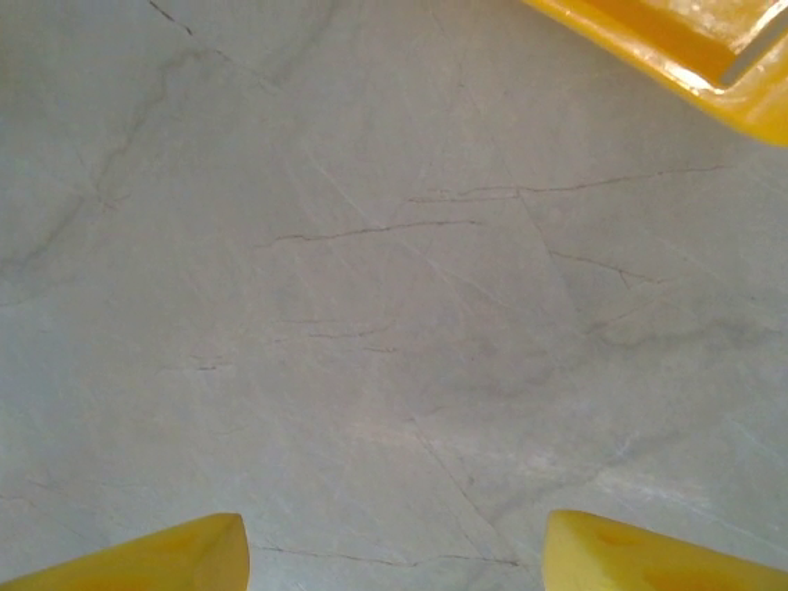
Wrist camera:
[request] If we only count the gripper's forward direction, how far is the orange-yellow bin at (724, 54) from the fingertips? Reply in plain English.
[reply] 5.0 cm from the fingertips.
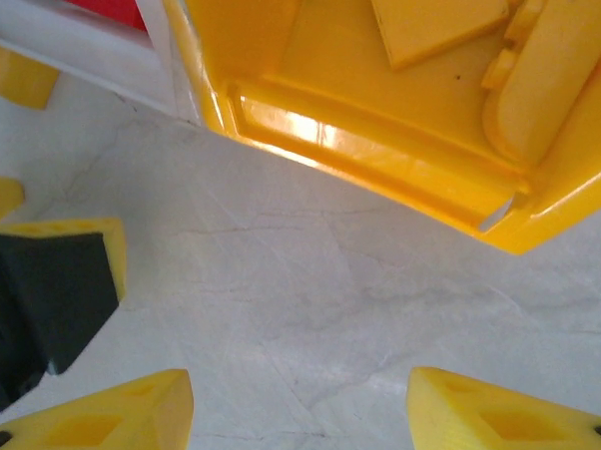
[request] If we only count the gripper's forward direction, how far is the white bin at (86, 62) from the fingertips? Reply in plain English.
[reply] 10.0 cm from the fingertips.
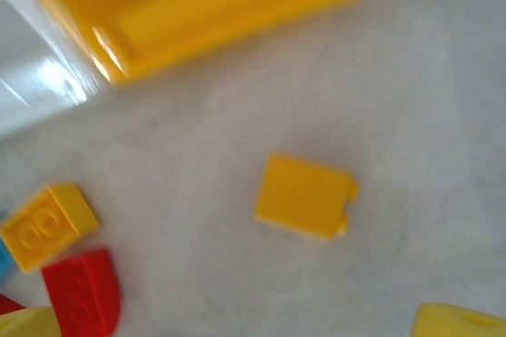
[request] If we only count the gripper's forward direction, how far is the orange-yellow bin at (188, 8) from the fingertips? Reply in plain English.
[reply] 9.2 cm from the fingertips.
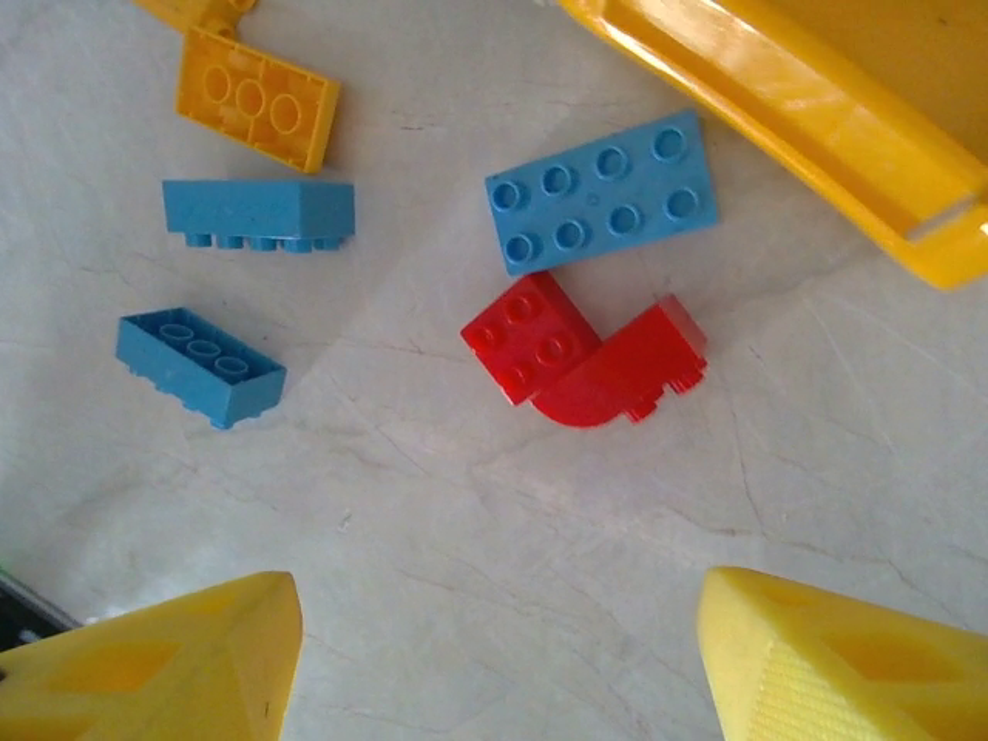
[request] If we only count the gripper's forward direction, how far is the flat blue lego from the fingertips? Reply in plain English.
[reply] 11.2 cm from the fingertips.
